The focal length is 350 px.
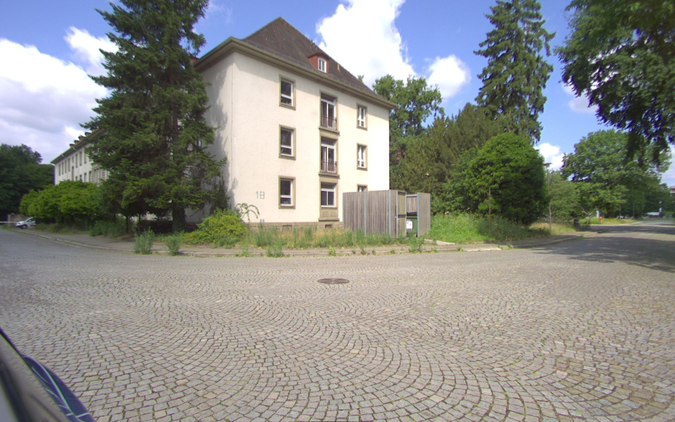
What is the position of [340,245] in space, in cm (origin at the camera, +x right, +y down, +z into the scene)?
(38, 162, 1621)

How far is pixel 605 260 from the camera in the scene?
11.4 m

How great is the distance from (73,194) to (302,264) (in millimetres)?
31403

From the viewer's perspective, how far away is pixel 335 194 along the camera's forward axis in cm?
2872

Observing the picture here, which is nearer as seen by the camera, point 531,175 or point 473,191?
point 531,175

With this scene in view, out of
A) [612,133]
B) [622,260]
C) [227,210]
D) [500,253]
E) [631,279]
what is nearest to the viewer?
[631,279]

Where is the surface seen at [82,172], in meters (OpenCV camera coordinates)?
(-36.89, -5.41, 51.74)

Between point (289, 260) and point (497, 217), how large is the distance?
1350 centimetres

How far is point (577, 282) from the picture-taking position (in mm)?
7656

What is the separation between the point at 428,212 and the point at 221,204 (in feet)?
39.8

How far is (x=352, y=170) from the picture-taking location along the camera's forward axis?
30.1m

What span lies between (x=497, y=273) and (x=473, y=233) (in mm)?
10833

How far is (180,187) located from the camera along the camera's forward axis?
718 inches

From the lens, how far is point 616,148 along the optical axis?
64.8 meters

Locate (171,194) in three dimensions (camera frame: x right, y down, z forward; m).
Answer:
(-8.53, -0.77, 18.54)

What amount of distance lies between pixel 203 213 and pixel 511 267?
20.6 meters

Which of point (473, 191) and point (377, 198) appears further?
point (473, 191)

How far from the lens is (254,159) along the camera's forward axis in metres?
23.0

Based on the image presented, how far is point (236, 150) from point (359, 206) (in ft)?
28.8

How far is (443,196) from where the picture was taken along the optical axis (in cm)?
3454

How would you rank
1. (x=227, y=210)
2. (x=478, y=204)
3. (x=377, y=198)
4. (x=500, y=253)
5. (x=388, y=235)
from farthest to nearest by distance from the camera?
(x=478, y=204), (x=227, y=210), (x=377, y=198), (x=388, y=235), (x=500, y=253)

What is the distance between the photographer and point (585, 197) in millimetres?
65260

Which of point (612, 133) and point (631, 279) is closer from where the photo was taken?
point (631, 279)
